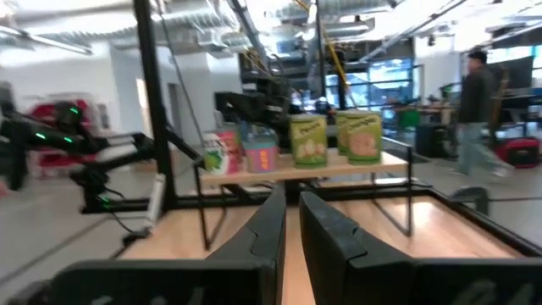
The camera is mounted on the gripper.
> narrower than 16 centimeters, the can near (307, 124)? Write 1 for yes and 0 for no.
1
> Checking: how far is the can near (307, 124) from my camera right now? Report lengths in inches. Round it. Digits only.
20
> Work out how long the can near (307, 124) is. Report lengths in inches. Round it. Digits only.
4
